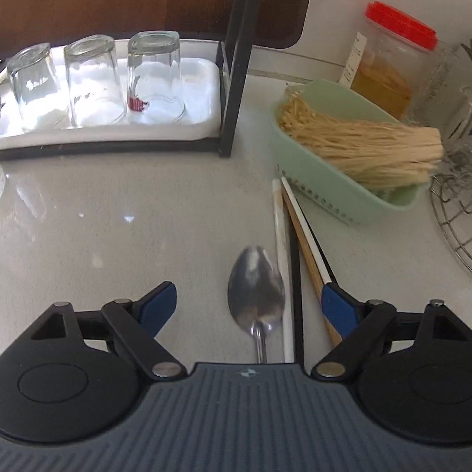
Operator: Do you have the counter in sight?
Robot: yes
Operator: Give a pixel on any chopsticks, and its distance along the optical axis in centimetres.
Robot: (300,226), 22.5 cm
Operator: At which pixel can you see the spoon, and how far away, in centimetres?
Robot: (257,286), 17.9 cm
